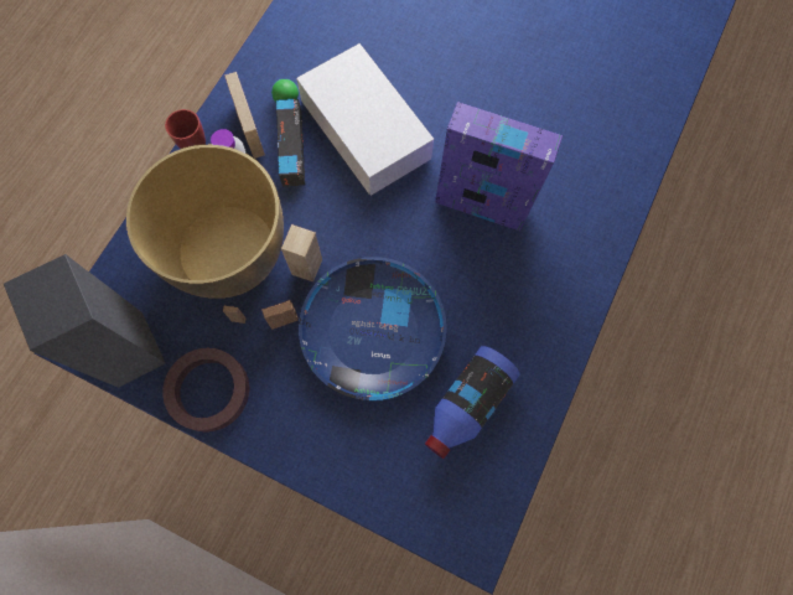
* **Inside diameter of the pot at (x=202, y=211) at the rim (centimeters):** 17.7
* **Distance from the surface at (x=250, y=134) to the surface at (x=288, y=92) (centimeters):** 10.1
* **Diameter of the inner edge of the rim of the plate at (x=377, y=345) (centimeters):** 18.7
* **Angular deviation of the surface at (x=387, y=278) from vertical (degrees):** 62
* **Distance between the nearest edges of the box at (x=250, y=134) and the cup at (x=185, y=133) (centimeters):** 5.3
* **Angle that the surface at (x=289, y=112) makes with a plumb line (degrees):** 90
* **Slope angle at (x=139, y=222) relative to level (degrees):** 88
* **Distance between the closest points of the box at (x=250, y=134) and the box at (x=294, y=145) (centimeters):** 2.4
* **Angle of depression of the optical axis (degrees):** 73
